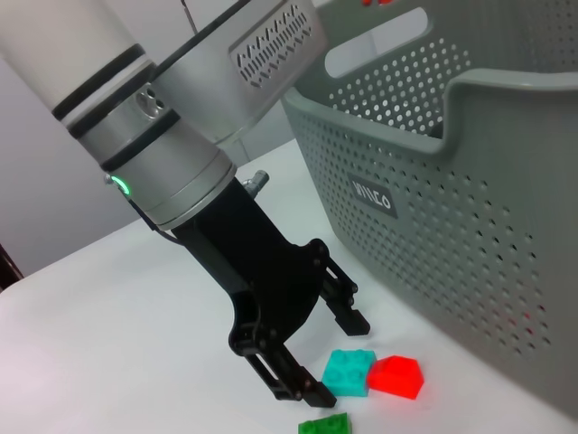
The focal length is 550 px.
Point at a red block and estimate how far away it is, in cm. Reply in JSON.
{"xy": [396, 375], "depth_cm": 33.8}
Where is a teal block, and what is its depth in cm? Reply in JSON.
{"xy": [348, 368], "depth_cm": 35.9}
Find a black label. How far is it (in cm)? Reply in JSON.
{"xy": [374, 194], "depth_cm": 34.3}
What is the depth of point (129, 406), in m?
0.419
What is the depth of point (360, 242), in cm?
42.0
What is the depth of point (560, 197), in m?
0.203
